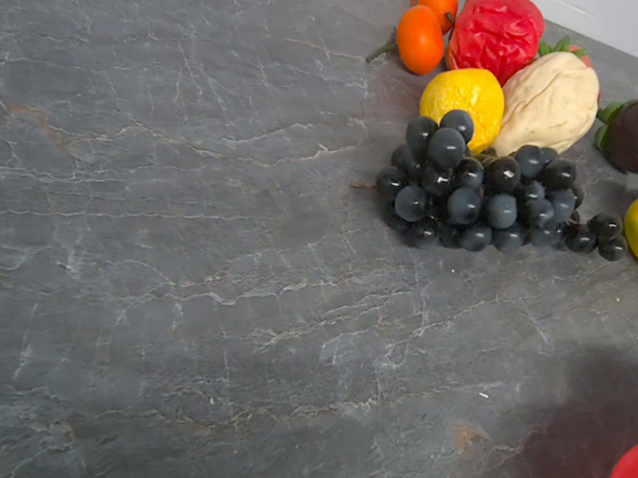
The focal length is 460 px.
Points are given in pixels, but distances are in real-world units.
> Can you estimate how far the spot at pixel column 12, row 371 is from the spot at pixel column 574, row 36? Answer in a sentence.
The direct distance between the spot at pixel column 574, row 36 and the spot at pixel column 12, row 371 works out to 59.9 cm.
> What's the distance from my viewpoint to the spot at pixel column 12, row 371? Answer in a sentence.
The image puts the spot at pixel column 12, row 371 at a depth of 18.1 cm.
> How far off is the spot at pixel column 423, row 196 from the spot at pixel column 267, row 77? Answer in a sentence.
The distance of the spot at pixel column 267, row 77 from the spot at pixel column 423, row 196 is about 13.4 cm.
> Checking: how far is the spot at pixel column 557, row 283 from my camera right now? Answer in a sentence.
From the viewpoint of this photo, the spot at pixel column 557, row 283 is 29.3 cm away.
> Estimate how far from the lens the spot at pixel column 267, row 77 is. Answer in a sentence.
The camera is separated from the spot at pixel column 267, row 77 by 31.1 cm.
